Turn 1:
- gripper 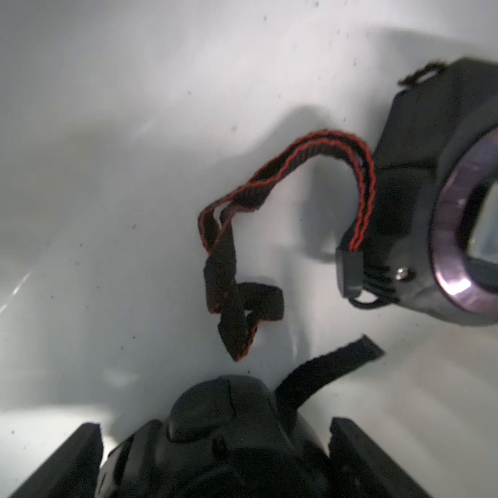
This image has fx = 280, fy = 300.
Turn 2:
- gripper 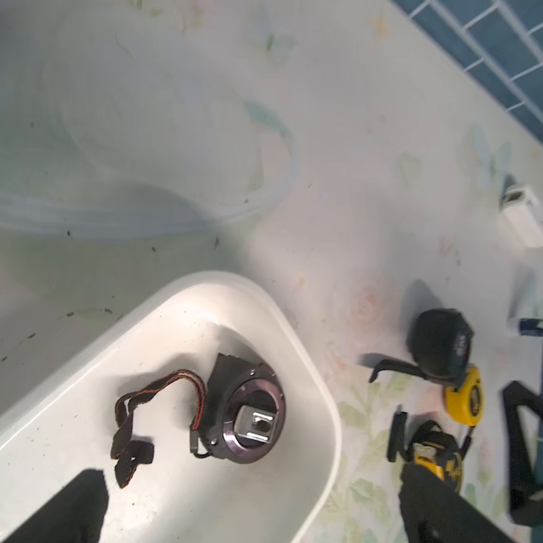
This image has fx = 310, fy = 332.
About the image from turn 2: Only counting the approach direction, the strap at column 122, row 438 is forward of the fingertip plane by 6.5 centimeters.
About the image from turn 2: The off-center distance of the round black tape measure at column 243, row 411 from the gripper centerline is 0.6 centimeters to the left.
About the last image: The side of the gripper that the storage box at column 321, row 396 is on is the right.
